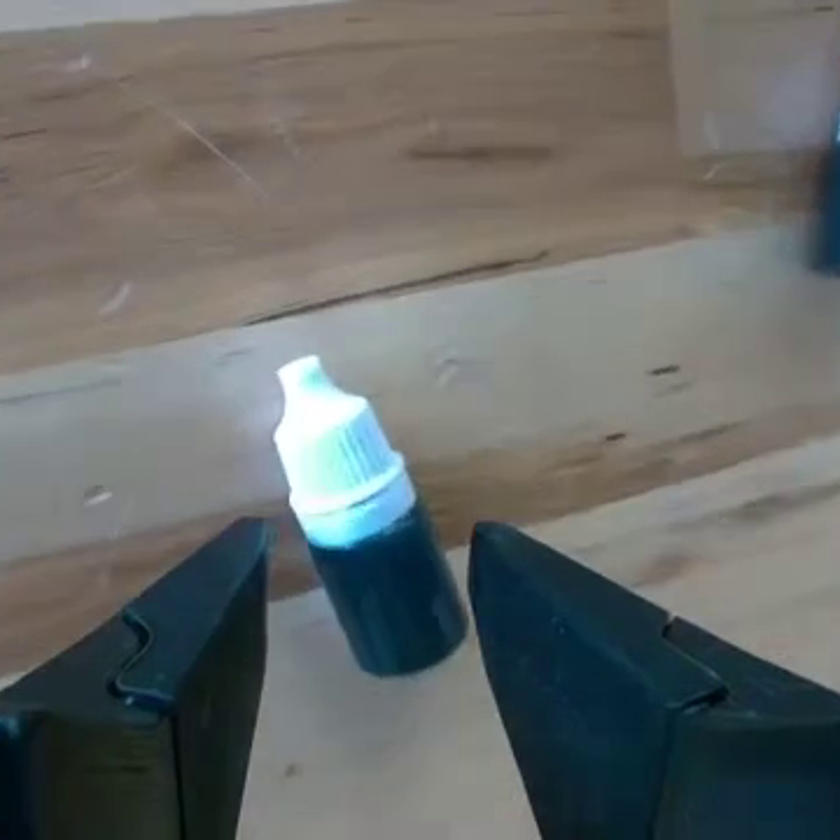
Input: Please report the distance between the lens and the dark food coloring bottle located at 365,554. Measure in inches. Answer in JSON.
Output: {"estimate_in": 4.3}
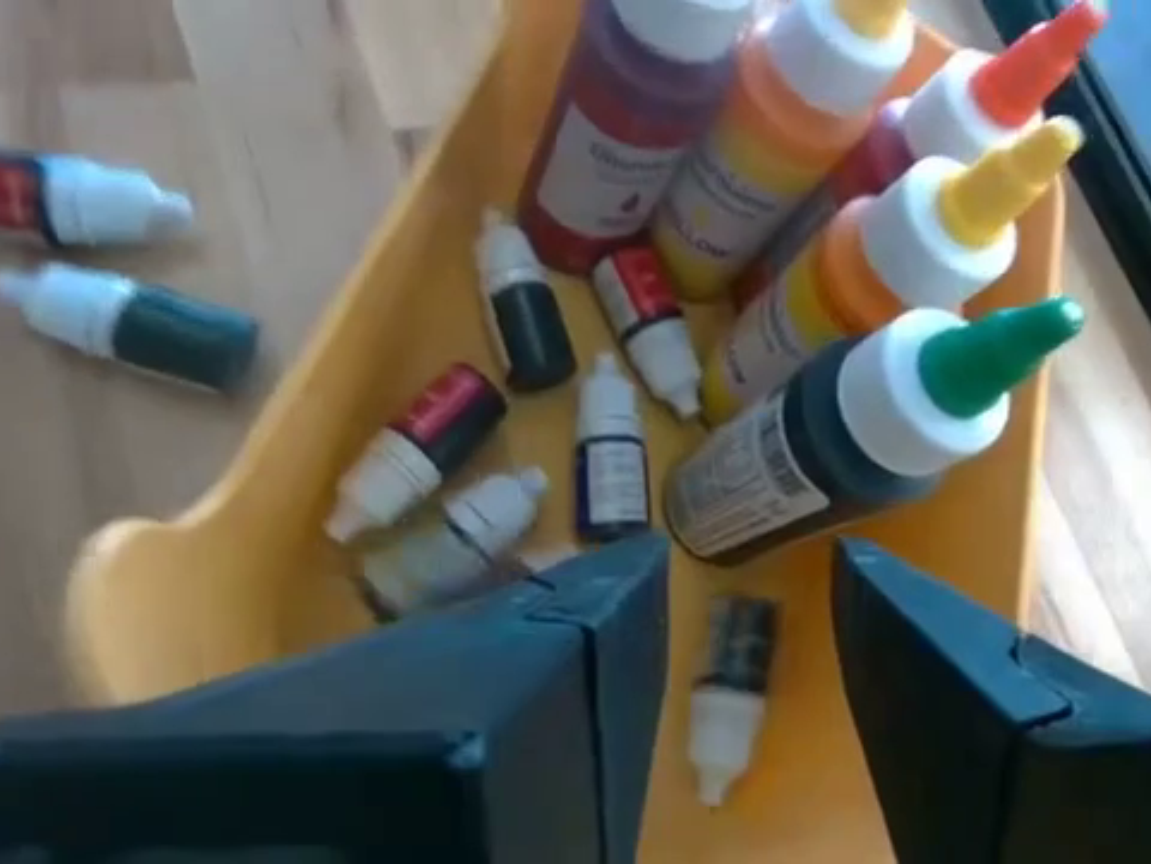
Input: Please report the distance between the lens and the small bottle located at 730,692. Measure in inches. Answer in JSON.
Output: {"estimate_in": 7.2}
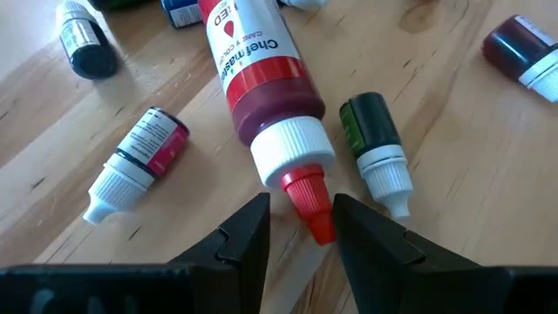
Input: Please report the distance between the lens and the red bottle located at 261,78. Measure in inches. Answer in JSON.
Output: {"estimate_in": 3.9}
